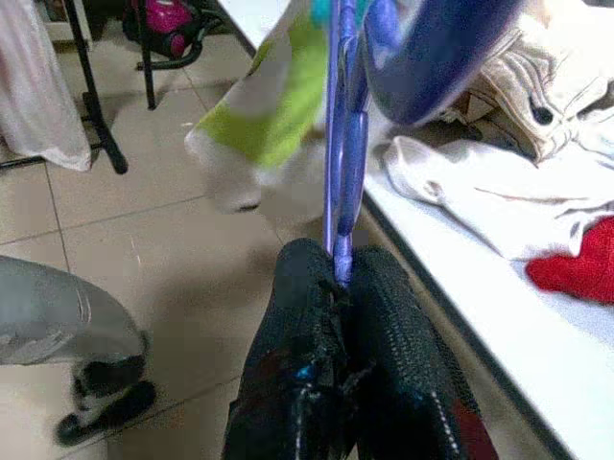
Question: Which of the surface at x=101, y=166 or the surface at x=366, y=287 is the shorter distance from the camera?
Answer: Looks like the surface at x=366, y=287.

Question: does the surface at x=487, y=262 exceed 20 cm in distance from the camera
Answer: Yes.

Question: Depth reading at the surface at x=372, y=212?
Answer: Roughly 33.8 cm.

